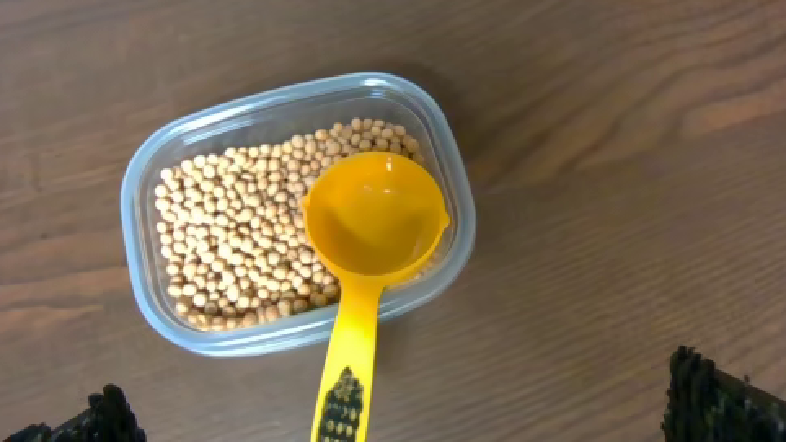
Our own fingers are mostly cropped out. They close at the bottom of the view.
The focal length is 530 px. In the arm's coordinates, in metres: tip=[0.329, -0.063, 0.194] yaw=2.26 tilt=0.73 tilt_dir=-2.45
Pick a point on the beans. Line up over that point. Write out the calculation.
Beans: pixel (243, 232)
Going straight down, the gripper lands at: (389, 413)
Offset right in the picture: about -0.075 m
Offset up in the picture: about 0.089 m
Picture right, in the arm's axes = (cos(yaw), sin(yaw)) = (cos(2.26), sin(2.26)) = (-0.636, 0.772)
Picture up, in the arm's axes = (-sin(yaw), cos(yaw)) = (-0.772, -0.636)
Move = offset right * picture right + offset up * picture up = -0.075 * (-0.636, 0.772) + 0.089 * (-0.772, -0.636) = (-0.021, -0.115) m
New position = tip + move = (0.329, -0.063) + (-0.021, -0.115) = (0.308, -0.178) m
Length of the move = sqrt((-0.021)^2 + (-0.115)^2) = 0.117 m
Already lined up (within 0.02 m)? 0.117 >= 0.02, so no
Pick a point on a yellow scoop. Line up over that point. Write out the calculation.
Yellow scoop: pixel (362, 299)
Going straight down, the gripper lands at: (389, 413)
Offset right in the picture: about -0.011 m
Offset up in the picture: about 0.049 m
Picture right, in the arm's axes = (cos(yaw), sin(yaw)) = (cos(2.26), sin(2.26)) = (-0.636, 0.772)
Picture up, in the arm's axes = (-sin(yaw), cos(yaw)) = (-0.772, -0.636)
Move = offset right * picture right + offset up * picture up = -0.011 * (-0.636, 0.772) + 0.049 * (-0.772, -0.636) = (-0.031, -0.040) m
New position = tip + move = (0.329, -0.063) + (-0.031, -0.040) = (0.298, -0.103) m
Length of the move = sqrt((-0.031)^2 + (-0.040)^2) = 0.051 m
Already lined up (within 0.02 m)? 0.051 >= 0.02, so no
